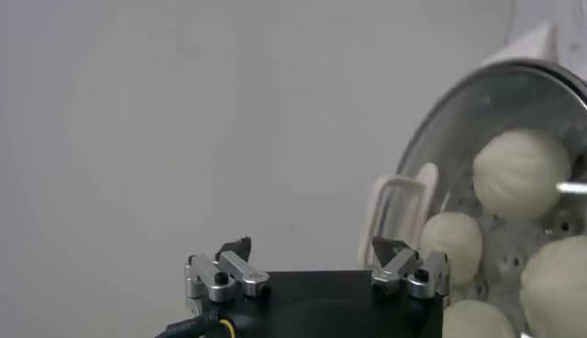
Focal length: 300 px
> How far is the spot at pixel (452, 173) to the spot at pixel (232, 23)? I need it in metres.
About 0.456 m, straight-line.
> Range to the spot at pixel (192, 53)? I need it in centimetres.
The depth is 55.1 cm.
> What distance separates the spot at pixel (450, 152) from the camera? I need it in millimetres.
Approximately 352 mm.
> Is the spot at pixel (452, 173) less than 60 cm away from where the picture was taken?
yep
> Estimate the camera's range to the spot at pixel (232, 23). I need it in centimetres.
The depth is 55.6 cm.
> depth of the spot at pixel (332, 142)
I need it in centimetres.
About 56.5 cm from the camera.
